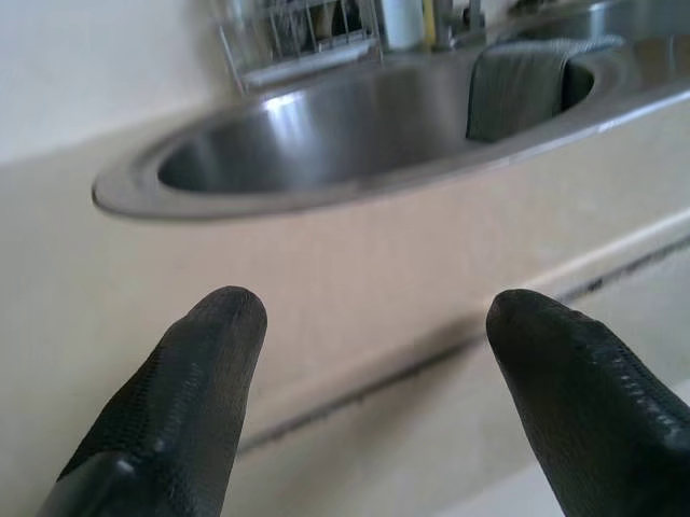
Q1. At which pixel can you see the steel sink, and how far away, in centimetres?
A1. (323, 139), 55.4 centimeters

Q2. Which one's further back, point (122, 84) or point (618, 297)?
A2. point (122, 84)

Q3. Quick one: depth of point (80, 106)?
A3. 53.8 centimeters

